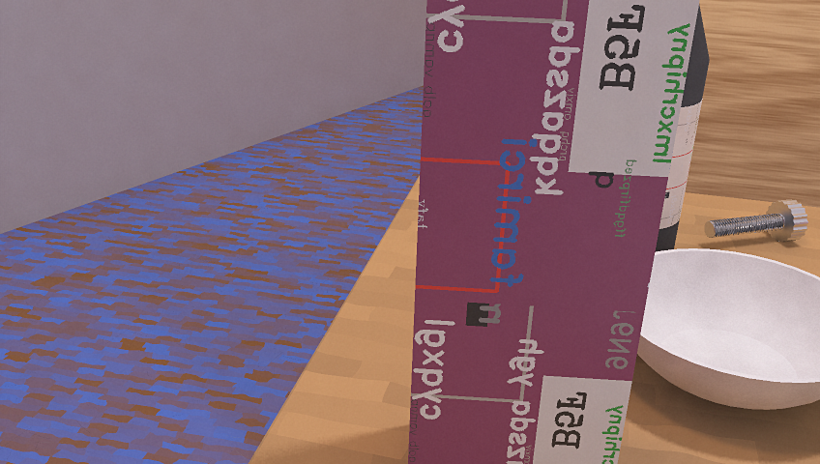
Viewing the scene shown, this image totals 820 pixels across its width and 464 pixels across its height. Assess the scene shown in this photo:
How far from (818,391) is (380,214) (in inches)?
94.38

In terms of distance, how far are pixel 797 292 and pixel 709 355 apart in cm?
6.4

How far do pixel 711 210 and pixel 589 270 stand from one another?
0.398 m

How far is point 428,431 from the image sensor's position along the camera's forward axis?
304mm

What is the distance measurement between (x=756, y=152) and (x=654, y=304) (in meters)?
0.396

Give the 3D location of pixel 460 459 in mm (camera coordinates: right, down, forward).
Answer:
(19, 83, 309)

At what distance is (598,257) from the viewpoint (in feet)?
0.886

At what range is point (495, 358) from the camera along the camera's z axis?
28.9 centimetres

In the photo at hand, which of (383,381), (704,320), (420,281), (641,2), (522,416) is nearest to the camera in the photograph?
(641,2)

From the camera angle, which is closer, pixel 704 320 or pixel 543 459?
pixel 543 459

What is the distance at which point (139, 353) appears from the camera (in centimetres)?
199.2

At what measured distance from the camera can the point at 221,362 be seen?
196.7cm

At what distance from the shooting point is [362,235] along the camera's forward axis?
2.605 metres

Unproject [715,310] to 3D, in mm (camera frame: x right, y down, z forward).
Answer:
(172, 44, 476)

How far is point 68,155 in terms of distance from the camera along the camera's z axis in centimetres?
264.3

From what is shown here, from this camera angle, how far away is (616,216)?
0.865 ft

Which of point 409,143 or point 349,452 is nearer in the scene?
point 349,452
